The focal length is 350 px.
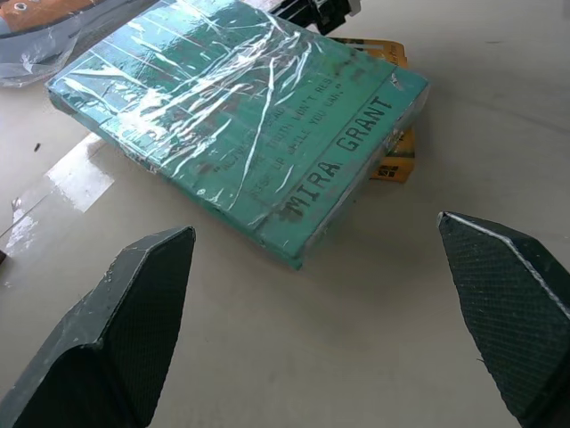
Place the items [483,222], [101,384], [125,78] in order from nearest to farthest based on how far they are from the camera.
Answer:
[101,384] < [483,222] < [125,78]

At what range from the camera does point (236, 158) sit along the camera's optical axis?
0.201 meters

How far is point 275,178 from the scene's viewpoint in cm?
19.2

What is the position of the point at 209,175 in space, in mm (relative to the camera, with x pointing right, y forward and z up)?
(-42, 196, 22)

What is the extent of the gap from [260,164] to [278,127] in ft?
0.097

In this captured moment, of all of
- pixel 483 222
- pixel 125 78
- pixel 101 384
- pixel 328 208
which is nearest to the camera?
pixel 101 384

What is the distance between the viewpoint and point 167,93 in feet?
0.772

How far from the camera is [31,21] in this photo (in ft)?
1.070

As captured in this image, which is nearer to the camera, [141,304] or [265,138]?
[141,304]

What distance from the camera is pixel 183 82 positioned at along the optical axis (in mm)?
238

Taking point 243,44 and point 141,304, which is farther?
point 243,44

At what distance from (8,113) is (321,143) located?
297 mm

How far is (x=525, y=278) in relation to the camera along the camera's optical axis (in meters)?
0.068

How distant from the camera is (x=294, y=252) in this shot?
0.567ft

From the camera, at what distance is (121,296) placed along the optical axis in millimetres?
63

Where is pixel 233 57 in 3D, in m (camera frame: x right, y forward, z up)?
(-0.036, 0.247, 0.111)

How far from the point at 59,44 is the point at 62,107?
0.411 ft

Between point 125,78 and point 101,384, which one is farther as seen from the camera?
point 125,78

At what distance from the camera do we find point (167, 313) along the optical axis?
0.079 meters

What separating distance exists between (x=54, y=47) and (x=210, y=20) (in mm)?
179

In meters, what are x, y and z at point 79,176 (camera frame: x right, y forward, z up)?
(-0.159, 0.269, 0.030)

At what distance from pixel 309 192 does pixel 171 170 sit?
0.081 metres

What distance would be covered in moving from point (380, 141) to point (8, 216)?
26.4cm
